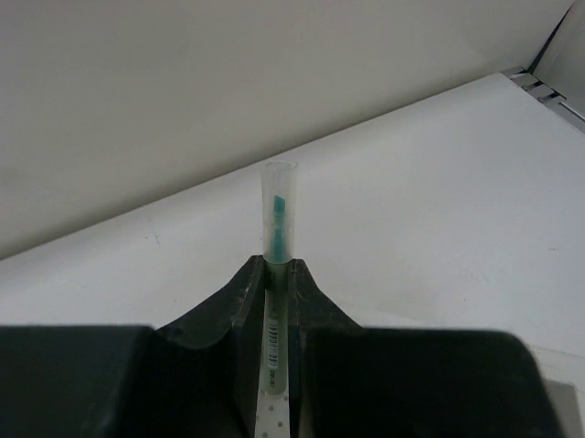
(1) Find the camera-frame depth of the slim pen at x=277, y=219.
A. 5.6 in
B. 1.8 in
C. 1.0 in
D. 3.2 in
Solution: A. 5.6 in
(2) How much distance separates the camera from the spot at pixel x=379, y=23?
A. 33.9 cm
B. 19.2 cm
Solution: A. 33.9 cm
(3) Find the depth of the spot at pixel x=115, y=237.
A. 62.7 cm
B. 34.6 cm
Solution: B. 34.6 cm
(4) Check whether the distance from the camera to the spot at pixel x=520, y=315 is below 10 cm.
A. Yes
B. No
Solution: B. No
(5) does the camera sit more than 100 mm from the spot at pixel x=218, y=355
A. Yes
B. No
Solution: B. No
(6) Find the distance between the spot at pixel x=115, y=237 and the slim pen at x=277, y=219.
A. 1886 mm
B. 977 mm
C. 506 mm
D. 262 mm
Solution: D. 262 mm
